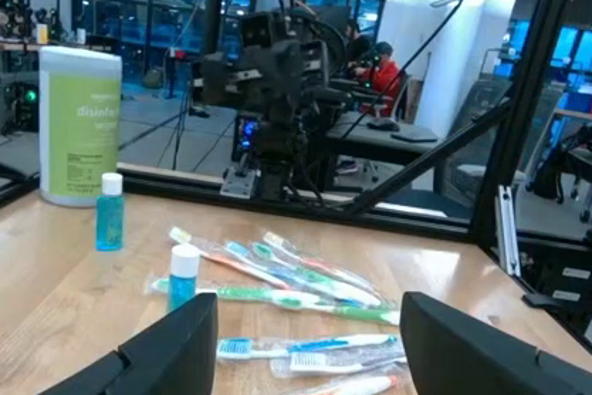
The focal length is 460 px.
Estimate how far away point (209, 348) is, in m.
0.095
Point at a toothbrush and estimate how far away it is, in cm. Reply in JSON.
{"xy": [364, 387], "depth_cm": 37.2}
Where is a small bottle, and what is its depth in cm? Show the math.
Position in the image: (111, 202)
Endpoints: (110, 174), (110, 250)
Size in pixels = 250 - 174 = 76 px
Real size ≈ 9.2 cm
Distance from the camera = focal length × real size / size in pixels = 460 × 9.2 / 76 = 55.7 cm
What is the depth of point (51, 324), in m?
0.397
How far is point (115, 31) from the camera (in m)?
4.738
